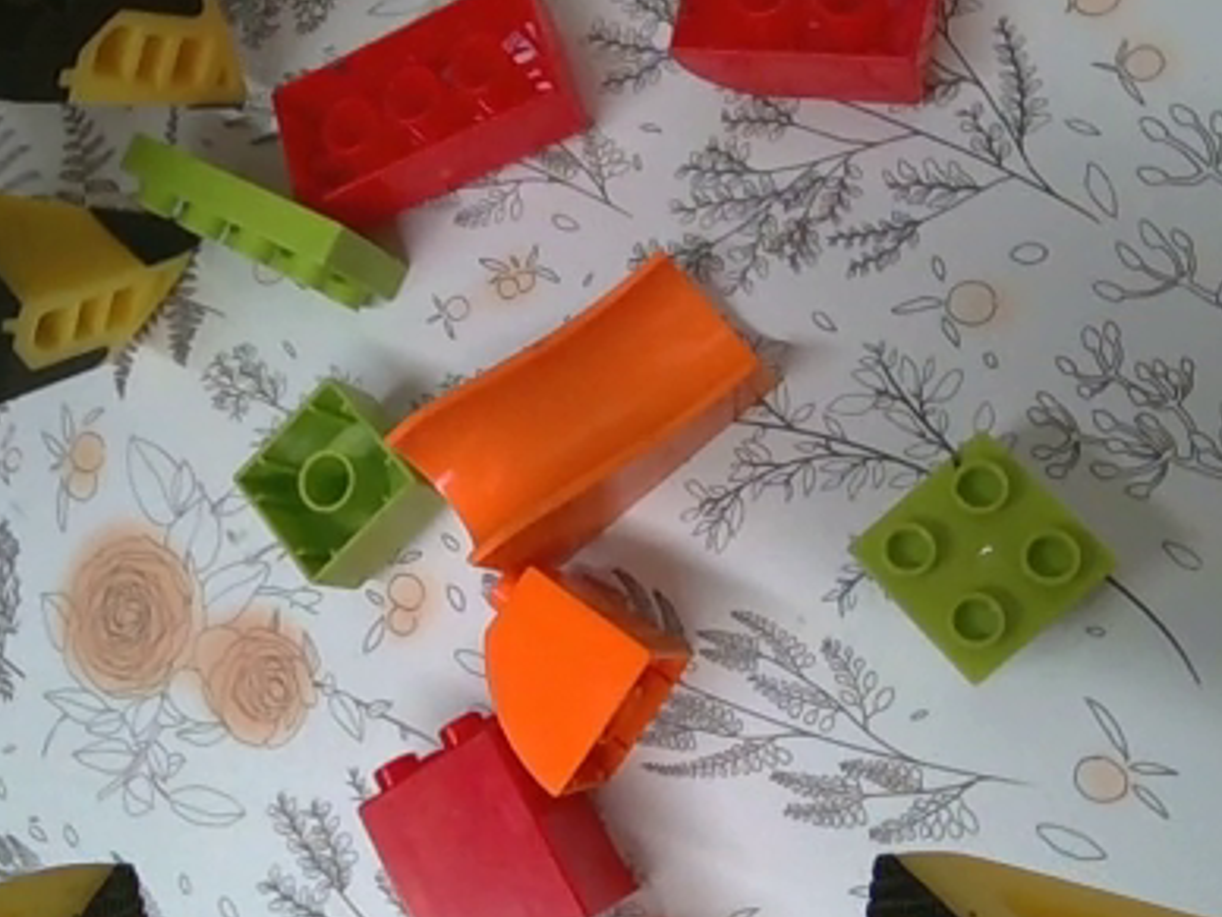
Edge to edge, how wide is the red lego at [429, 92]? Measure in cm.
Somewhere near 3.8 centimetres.
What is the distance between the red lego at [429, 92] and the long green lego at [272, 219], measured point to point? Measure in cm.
Estimated: 4.3 centimetres.
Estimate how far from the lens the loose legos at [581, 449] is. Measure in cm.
I'd estimate 23.6 centimetres.
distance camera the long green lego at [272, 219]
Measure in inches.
The camera is 10.3 inches from the long green lego at [272, 219].
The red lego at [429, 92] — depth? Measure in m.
I'd estimate 0.265 metres.
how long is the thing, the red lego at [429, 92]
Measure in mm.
Looks like 67 millimetres.
